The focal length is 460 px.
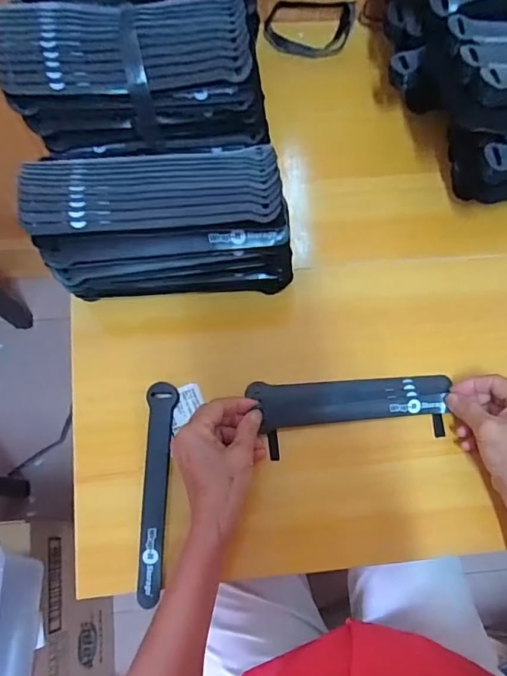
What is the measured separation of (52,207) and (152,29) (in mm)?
172

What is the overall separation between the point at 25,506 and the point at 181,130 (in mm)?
776

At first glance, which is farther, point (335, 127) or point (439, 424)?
point (335, 127)

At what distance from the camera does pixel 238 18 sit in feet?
1.516

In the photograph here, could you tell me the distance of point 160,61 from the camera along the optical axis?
0.467 meters

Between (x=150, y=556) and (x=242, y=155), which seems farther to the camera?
(x=242, y=155)

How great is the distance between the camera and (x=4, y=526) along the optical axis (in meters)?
0.635

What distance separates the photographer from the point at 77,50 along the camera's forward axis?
46.8 centimetres

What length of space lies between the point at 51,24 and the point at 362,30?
326mm

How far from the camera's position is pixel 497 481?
0.361 m

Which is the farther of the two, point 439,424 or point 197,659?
point 439,424

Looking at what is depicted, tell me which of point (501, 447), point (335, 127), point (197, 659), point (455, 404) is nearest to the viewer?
point (197, 659)

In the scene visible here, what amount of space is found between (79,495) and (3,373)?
2.434ft

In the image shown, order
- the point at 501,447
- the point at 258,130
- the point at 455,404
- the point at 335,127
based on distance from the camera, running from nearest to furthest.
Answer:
the point at 501,447, the point at 455,404, the point at 258,130, the point at 335,127

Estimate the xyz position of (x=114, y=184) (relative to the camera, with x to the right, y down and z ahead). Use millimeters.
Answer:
(-103, -107, 432)

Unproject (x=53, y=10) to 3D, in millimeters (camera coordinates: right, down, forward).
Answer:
(-152, -245, 482)

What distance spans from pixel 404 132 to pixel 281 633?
0.565 meters

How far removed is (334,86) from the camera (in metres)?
0.586

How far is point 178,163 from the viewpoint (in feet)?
1.442

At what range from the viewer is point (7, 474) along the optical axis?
38.76 inches

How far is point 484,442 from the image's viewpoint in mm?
366

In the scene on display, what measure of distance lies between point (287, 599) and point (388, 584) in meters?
0.115

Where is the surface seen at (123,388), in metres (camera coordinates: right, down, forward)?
(-0.124, 0.063, 0.487)
